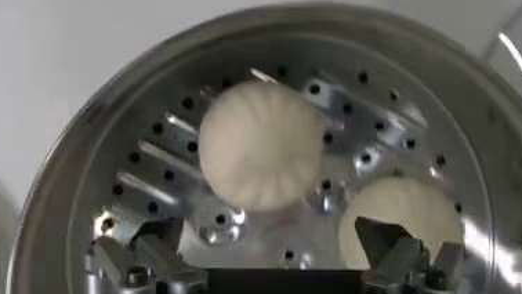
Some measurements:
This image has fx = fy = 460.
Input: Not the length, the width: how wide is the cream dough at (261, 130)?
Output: Roughly 70 millimetres.
